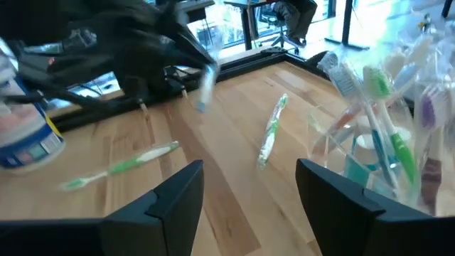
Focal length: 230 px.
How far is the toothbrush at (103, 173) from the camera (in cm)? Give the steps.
True size ≈ 19.7 cm
Endpoints: (63, 189), (177, 145)
Size in the image = sqrt((177 - 63)^2 + (189 - 145)^2) = 122 px
Distance = focal length * true size / size in the image = 230 * 19.7 / 122 = 37.1 cm
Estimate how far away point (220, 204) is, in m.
0.304
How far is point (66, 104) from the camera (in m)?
0.632
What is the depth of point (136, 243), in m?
0.045
